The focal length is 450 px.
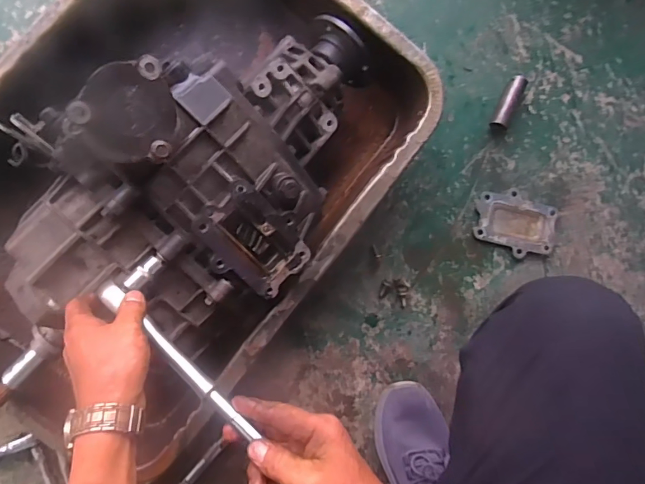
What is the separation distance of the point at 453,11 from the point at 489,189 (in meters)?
0.273

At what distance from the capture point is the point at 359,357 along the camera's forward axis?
0.648 meters

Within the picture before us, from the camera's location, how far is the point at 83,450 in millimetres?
297

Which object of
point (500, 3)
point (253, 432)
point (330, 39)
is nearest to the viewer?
point (253, 432)

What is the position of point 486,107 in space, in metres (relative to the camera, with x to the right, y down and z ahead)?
(0.244, -0.202, 0.684)

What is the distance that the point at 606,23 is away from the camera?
2.335 feet

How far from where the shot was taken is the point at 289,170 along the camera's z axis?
0.498m

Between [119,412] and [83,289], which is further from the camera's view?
[83,289]

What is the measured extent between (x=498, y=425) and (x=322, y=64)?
400mm

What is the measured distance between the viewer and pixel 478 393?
389 mm

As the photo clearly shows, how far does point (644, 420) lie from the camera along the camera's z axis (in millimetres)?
364

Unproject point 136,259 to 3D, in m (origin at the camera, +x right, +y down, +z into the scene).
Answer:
(-0.181, 0.017, 0.426)

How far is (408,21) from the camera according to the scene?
69.2 centimetres

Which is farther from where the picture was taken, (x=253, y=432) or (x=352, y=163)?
(x=352, y=163)

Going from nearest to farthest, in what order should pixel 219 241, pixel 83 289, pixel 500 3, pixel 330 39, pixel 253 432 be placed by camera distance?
1. pixel 253 432
2. pixel 83 289
3. pixel 219 241
4. pixel 330 39
5. pixel 500 3

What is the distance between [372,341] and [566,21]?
0.569 metres

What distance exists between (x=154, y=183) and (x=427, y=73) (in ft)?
1.197

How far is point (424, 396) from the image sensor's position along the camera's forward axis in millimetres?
625

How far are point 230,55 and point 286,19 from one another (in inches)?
3.63

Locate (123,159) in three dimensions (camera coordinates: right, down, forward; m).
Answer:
(-0.173, -0.072, 0.377)

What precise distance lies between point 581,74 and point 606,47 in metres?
0.059

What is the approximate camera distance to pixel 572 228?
0.704 metres

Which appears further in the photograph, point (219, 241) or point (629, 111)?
point (629, 111)
